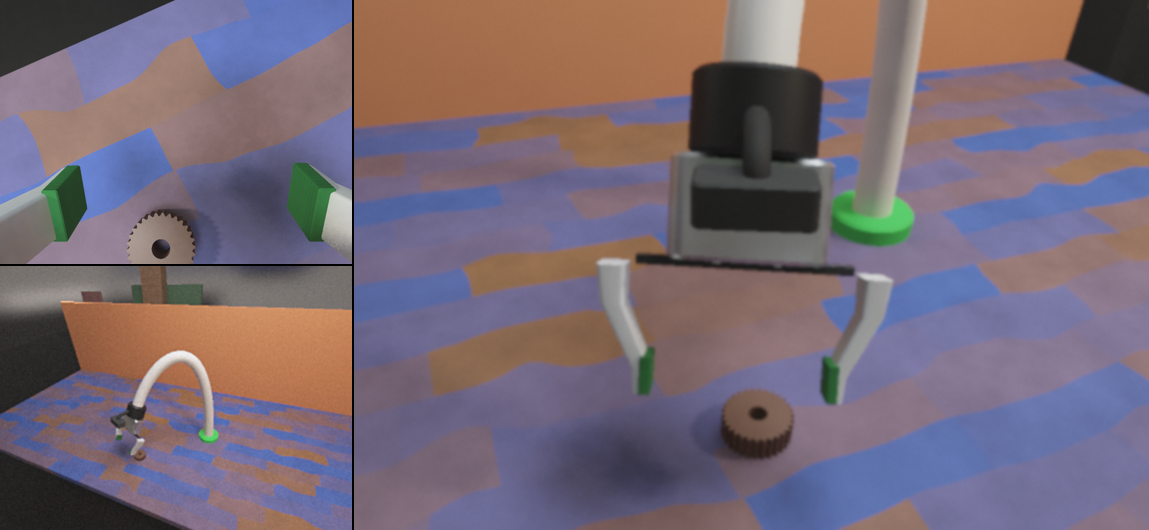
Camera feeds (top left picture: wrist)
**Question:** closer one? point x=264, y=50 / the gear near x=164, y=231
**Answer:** The gear near x=164, y=231.

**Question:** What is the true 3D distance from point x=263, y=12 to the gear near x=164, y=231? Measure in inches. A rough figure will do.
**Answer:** 8 in.

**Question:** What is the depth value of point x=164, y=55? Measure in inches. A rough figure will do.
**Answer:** 9 in.

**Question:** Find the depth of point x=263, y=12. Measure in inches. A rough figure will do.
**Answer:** 9 in.

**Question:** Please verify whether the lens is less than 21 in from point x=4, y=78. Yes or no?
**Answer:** Yes.

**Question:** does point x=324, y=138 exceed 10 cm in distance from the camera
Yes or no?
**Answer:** Yes.

